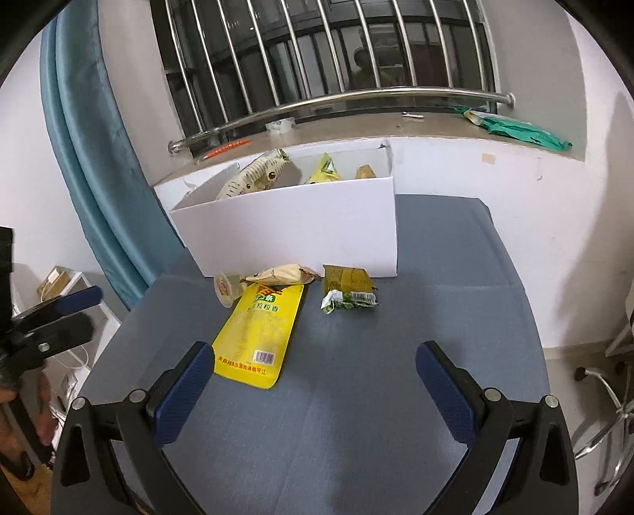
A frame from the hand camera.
Tell me how far into the scene the surface at x=376, y=304 sits, measured from the camera.
a) 0.231 m b) 0.380 m
a
Looking at this photo, what's the depth of the surface at x=403, y=429?
a) 0.144 m b) 0.369 m c) 0.231 m
a
Not the pixel distance, the real one: how far is the surface at x=376, y=304 from the surface at x=403, y=429?
a) 0.248 m b) 0.122 m
b
Can you tell how far the surface at x=159, y=256 is from the camera?
a) 0.655 m b) 0.177 m c) 1.259 m d) 0.340 m
a
What's the distance from my viewpoint to the surface at x=440, y=164?
a) 0.097 m b) 0.367 m c) 0.716 m d) 0.189 m
b
So is the surface at x=206, y=208 further from the camera than 0.2 m, would you say?
a) No b) Yes
b
At what distance from the camera does the surface at x=253, y=408 appear?
a) 0.052 m b) 0.079 m c) 0.120 m d) 0.184 m
d
